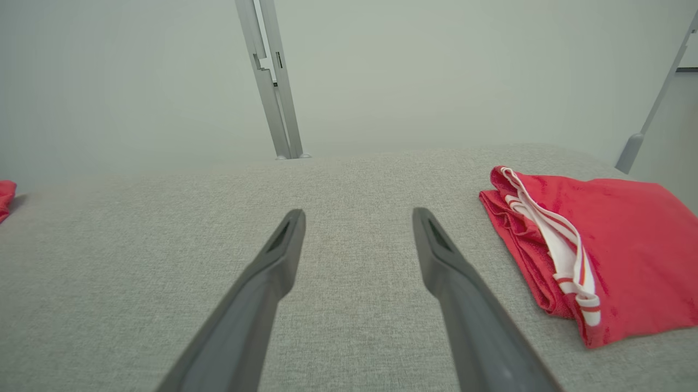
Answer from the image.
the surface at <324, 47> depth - 617 millimetres
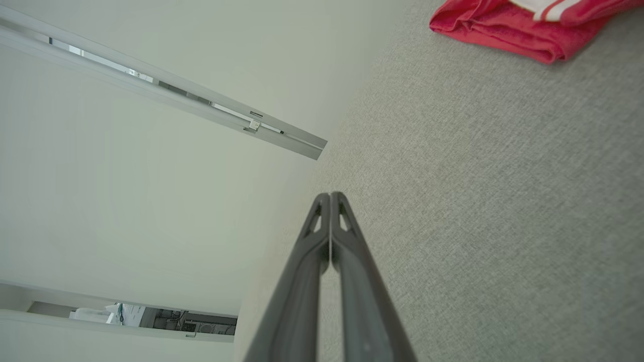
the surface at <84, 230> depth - 856 millimetres
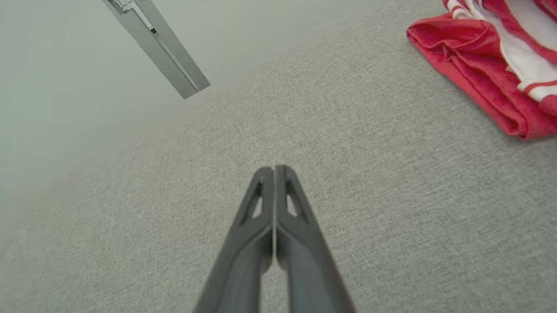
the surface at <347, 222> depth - 194 millimetres
